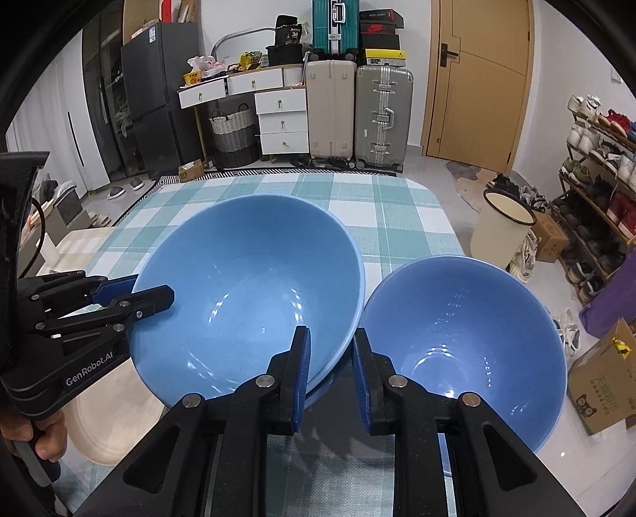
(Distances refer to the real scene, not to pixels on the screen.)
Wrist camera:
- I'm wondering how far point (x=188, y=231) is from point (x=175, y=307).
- 2.8 inches
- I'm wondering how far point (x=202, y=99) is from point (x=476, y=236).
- 83.6 inches
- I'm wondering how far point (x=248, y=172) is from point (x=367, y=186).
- 64.1 inches
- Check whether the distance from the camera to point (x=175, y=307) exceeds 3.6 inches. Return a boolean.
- true
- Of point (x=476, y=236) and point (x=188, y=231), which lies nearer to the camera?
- point (x=188, y=231)
